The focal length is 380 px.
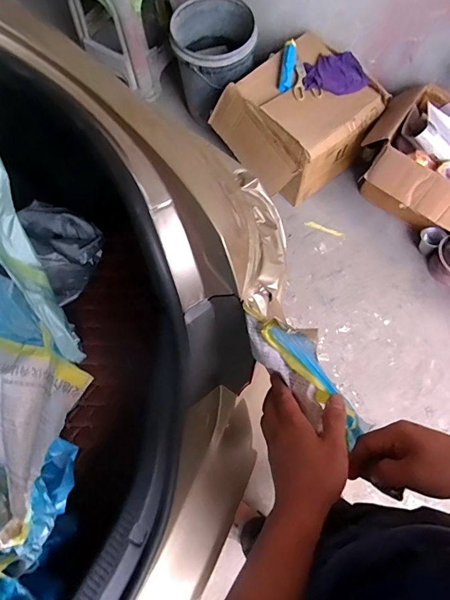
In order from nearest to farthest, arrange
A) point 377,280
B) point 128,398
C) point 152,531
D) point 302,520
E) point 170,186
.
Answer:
point 302,520
point 170,186
point 152,531
point 128,398
point 377,280

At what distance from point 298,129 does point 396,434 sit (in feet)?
3.87

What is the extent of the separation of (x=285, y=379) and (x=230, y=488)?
29.5cm

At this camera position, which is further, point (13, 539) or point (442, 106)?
point (442, 106)

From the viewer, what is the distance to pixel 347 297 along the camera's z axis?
1482mm

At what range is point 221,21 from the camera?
154.7cm

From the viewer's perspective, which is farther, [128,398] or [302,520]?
[128,398]

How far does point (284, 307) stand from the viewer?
1409 millimetres

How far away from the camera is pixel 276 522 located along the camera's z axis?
349 mm

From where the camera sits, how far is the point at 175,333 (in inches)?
16.78

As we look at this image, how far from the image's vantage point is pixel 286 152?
4.440 feet

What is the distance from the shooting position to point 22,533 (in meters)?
0.48

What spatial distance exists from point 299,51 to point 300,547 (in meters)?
1.57

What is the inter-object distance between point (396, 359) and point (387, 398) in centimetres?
14.9

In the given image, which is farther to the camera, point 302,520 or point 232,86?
point 232,86

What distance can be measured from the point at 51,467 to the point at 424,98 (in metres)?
1.55

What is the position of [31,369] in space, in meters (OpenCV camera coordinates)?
(-0.229, 0.082, 0.451)

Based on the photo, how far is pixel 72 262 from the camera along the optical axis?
0.82 meters

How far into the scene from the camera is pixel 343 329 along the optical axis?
140.7 cm

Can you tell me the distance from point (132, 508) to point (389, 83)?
161.6 cm

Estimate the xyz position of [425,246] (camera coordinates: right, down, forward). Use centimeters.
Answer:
(77.9, -21.0, 148.5)

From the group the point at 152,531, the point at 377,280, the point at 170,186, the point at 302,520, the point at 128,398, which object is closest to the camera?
the point at 302,520

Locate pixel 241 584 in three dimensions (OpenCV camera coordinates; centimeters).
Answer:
(1.4, 24.2, 32.5)
